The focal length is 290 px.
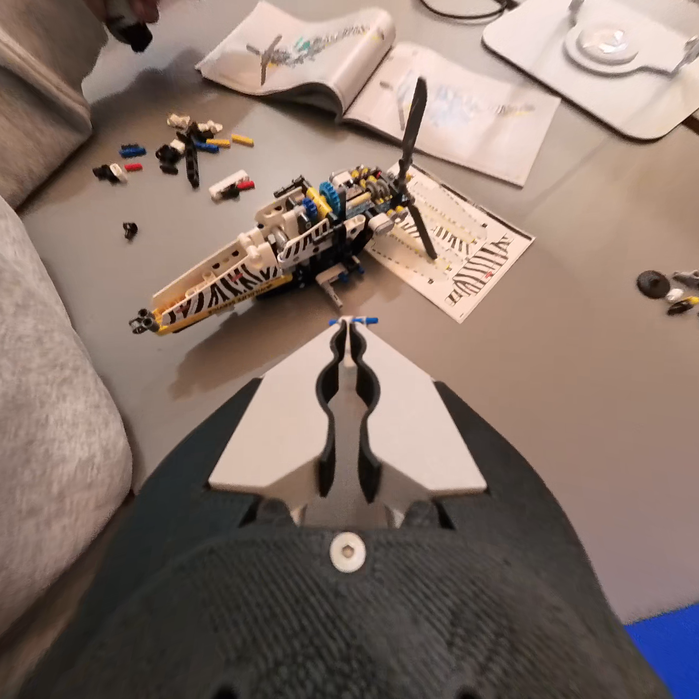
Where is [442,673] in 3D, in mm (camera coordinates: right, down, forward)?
(12, 42, 38)

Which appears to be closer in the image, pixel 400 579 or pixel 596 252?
pixel 400 579

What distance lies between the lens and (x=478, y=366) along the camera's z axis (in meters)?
0.22

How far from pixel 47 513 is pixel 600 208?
0.44 m

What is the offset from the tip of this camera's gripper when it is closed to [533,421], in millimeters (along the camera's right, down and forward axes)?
(131, 66, 56)

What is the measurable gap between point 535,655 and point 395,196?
0.787 feet

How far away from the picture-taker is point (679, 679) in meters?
0.13

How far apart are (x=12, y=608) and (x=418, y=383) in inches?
8.13

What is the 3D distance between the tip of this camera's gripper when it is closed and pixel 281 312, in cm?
10.4

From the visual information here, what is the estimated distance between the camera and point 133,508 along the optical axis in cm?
6.0

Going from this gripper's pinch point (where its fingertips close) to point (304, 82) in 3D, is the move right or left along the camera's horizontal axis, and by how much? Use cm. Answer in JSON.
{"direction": "left", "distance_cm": 4.3}

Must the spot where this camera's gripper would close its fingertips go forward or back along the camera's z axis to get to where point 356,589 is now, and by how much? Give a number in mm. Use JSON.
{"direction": "back", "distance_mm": 107}

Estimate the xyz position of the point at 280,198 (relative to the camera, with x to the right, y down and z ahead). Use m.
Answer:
(-0.047, -0.102, 0.199)

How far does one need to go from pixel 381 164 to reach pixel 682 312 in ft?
0.92

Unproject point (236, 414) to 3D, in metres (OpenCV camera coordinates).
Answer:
(-0.031, 0.018, 0.081)

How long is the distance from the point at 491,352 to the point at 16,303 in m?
0.31

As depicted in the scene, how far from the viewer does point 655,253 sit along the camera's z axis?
24.6 cm

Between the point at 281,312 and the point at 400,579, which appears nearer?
the point at 400,579

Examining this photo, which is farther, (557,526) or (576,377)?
(576,377)

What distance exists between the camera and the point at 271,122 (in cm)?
30.4

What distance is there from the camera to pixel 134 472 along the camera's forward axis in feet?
0.67

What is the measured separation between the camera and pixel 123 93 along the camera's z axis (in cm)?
32.2

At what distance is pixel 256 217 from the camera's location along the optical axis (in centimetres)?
20.2

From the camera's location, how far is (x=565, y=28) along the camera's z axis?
1.086ft

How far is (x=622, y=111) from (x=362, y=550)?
0.45 metres

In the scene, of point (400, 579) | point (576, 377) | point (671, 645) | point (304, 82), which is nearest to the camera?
point (400, 579)

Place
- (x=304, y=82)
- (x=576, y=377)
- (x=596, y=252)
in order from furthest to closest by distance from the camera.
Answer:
(x=304, y=82), (x=596, y=252), (x=576, y=377)
